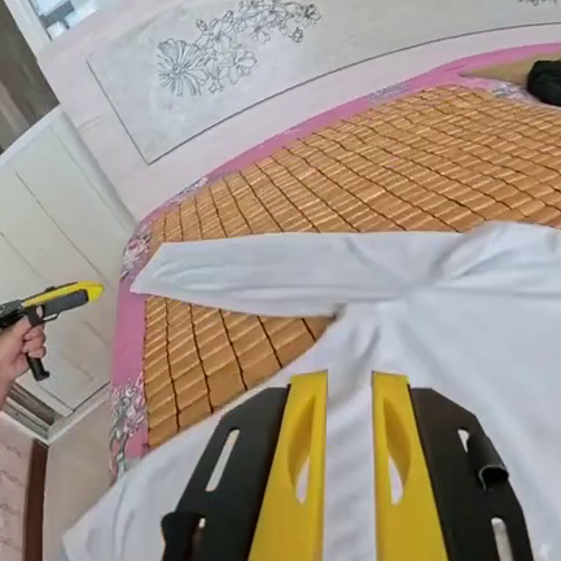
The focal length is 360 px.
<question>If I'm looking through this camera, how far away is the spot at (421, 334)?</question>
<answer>approx. 313 mm</answer>
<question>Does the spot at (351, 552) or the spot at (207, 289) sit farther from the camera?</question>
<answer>the spot at (207, 289)</answer>
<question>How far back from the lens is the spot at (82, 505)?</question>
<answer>approx. 1205 mm</answer>
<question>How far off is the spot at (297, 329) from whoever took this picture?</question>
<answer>approx. 390 mm</answer>
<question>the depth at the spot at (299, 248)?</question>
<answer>approx. 496 mm</answer>
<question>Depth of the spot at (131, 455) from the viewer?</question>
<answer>approx. 374 mm</answer>
